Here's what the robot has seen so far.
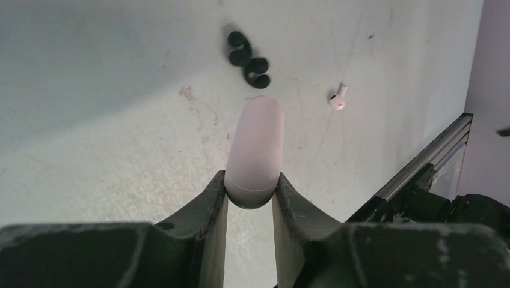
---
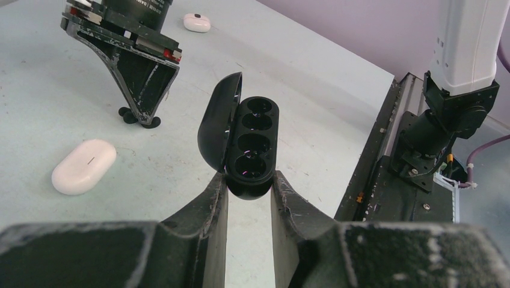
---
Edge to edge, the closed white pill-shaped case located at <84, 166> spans 41 mm.
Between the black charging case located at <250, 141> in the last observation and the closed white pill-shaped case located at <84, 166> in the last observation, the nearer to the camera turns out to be the black charging case.
